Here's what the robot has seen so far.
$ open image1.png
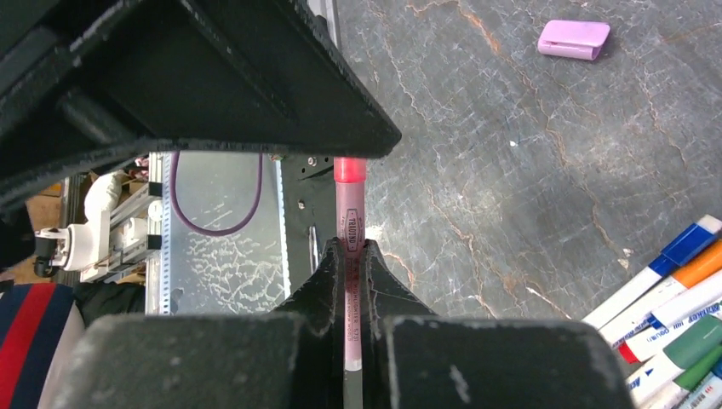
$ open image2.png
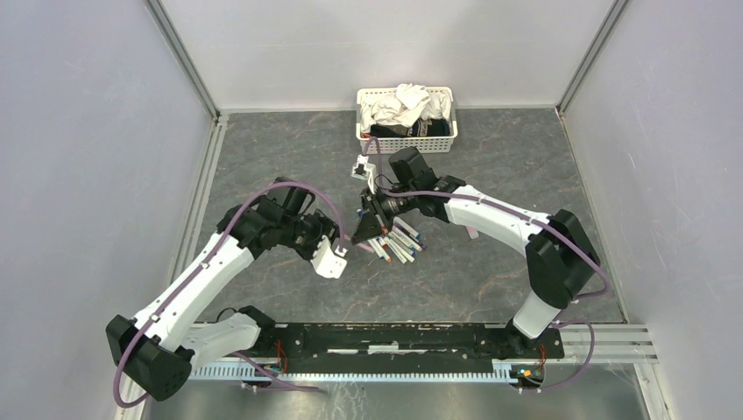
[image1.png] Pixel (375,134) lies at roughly 0.12 meters from the camera.
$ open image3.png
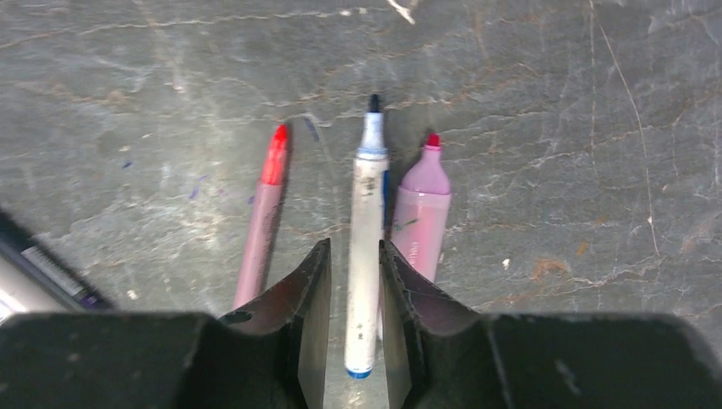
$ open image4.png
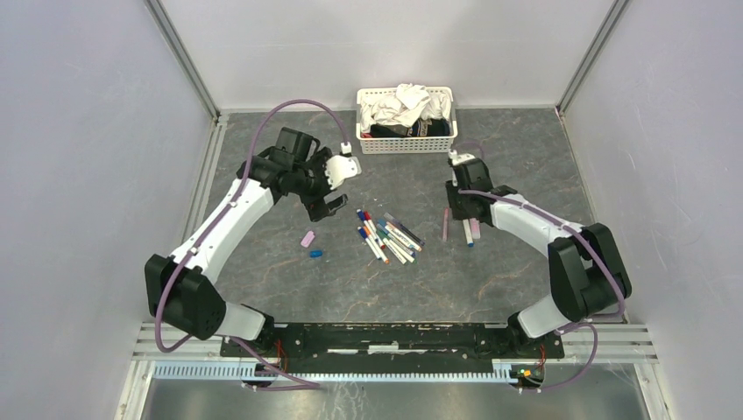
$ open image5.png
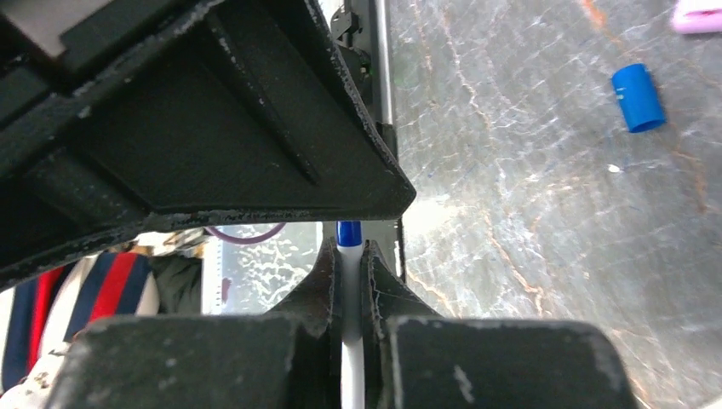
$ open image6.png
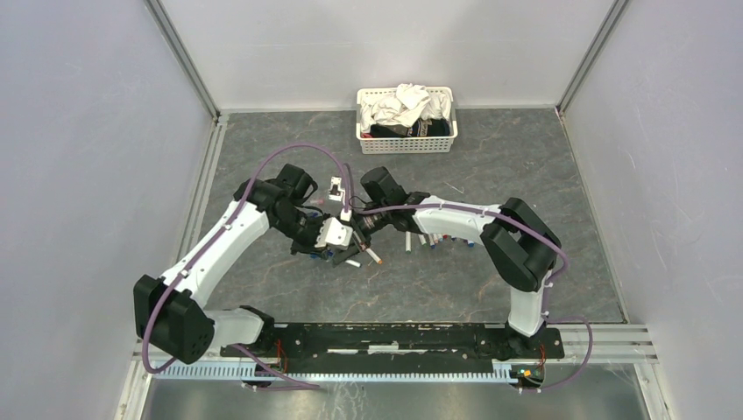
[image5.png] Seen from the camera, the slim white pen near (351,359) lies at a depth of 0.11 meters.
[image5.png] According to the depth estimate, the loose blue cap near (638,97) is 0.17 meters from the camera.
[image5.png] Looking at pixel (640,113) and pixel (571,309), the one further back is pixel (571,309).
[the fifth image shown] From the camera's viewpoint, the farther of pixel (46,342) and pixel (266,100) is pixel (46,342).
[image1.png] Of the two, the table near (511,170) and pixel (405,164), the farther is pixel (405,164).
